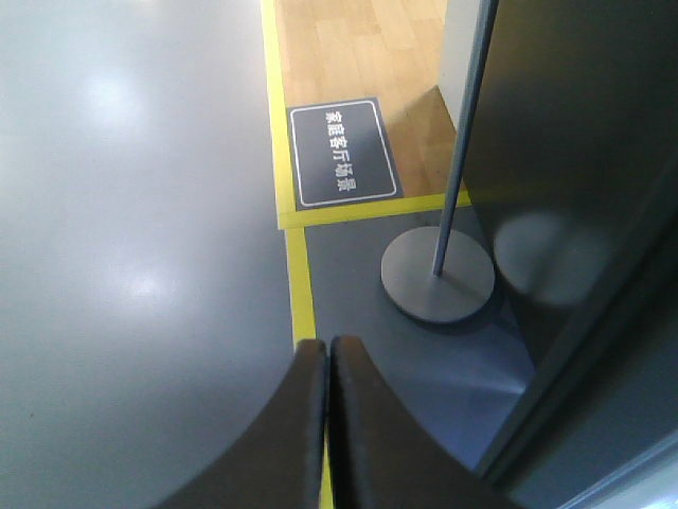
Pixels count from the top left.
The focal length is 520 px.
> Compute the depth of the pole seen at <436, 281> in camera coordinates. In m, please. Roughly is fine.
1.22 meters
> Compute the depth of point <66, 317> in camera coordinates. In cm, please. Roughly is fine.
129 centimeters
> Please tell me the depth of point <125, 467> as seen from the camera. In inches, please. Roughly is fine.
42 inches
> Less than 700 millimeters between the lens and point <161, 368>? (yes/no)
No
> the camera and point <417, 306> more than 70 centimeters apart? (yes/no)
Yes
